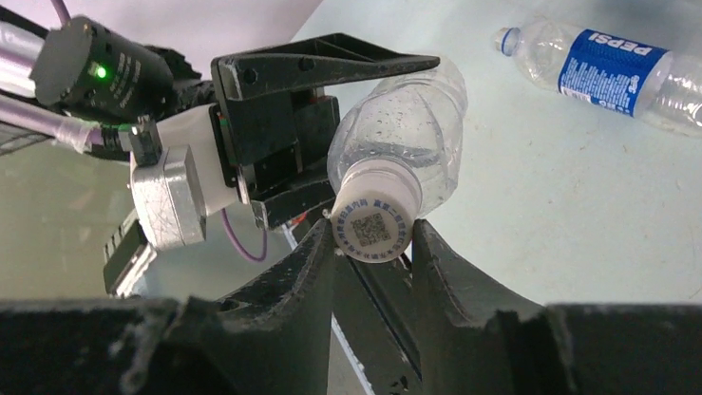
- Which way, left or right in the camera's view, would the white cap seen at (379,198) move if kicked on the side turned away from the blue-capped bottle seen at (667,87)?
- right
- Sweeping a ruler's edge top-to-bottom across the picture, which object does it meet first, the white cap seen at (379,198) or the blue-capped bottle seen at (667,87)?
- the blue-capped bottle
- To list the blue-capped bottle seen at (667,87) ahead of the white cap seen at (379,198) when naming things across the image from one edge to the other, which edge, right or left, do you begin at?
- right
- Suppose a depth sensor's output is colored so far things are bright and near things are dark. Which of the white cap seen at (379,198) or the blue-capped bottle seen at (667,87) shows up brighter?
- the blue-capped bottle
